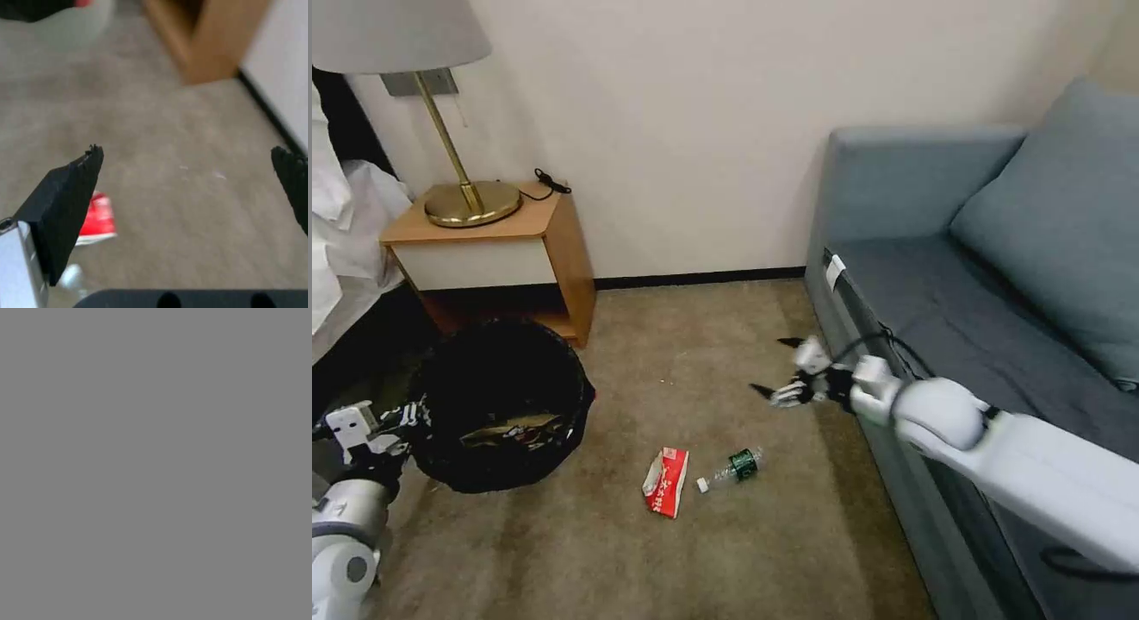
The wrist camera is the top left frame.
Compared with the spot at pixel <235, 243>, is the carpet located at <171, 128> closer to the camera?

no

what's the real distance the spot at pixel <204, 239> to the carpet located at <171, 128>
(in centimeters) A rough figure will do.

27cm

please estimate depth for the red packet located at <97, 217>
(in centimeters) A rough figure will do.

47cm

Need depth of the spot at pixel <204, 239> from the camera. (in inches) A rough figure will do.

20in

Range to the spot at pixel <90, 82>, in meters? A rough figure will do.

0.67m

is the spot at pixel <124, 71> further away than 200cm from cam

no

